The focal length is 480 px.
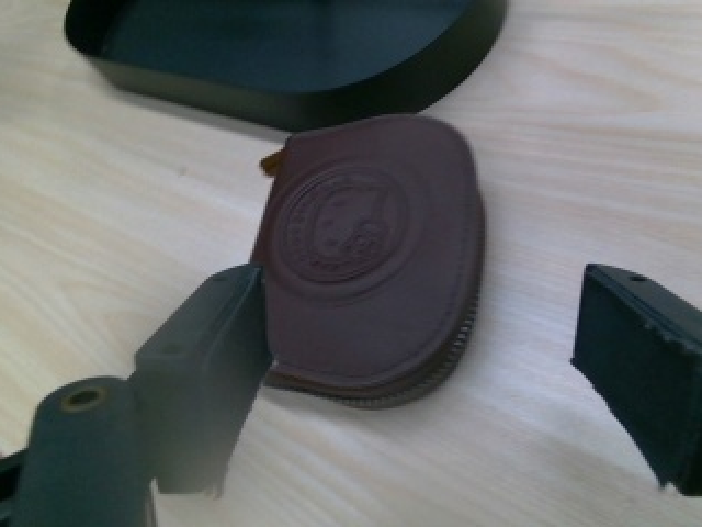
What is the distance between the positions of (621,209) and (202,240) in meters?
0.178

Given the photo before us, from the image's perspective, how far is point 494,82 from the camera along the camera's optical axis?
0.208 m

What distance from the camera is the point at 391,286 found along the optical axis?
0.496ft

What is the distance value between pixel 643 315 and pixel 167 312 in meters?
0.191

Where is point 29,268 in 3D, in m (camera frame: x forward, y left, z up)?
(0.264, 0.172, -0.003)

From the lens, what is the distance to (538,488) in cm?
13.6

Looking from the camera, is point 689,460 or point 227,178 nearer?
point 689,460

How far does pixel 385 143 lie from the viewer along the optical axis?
18.1 centimetres

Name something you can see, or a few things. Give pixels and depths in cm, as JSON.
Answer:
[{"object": "small brown leather zip pouch", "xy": [374, 268], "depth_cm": 15.7}]

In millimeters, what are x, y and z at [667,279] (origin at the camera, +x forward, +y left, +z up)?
(147, -102, -5)

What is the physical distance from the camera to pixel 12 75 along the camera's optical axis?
15.01 inches

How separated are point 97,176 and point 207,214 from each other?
3.63 inches

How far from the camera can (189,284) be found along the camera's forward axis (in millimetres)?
219

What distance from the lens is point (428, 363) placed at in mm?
138

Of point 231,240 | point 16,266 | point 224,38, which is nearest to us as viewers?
point 231,240

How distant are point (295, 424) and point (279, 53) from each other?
20.0cm

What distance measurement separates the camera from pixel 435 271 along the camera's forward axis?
0.148 meters

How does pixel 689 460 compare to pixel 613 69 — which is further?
pixel 613 69
